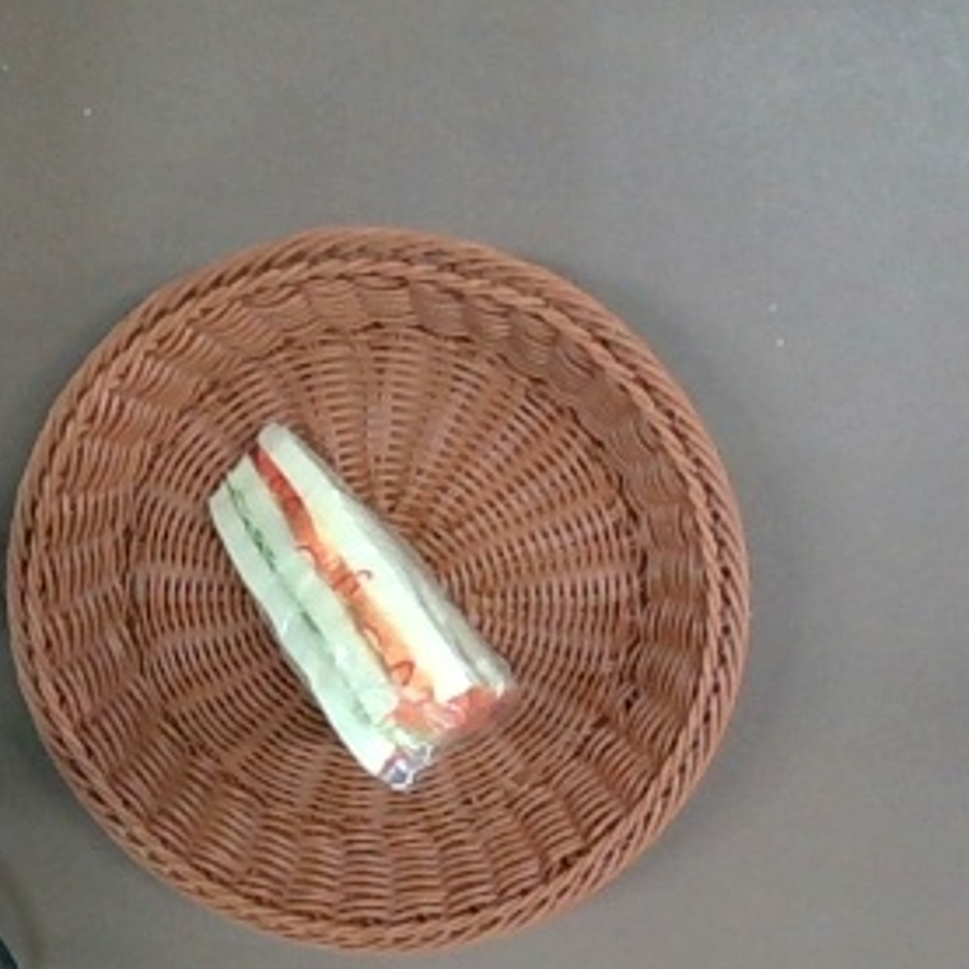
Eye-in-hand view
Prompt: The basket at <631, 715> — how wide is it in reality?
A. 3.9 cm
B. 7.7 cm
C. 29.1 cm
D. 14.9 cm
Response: C.

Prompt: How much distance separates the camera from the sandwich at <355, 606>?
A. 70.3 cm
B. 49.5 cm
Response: B.

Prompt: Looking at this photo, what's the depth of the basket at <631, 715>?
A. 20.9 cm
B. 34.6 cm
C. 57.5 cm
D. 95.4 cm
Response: C.

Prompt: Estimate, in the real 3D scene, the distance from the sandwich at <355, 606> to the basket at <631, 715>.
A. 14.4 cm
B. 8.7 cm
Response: A.

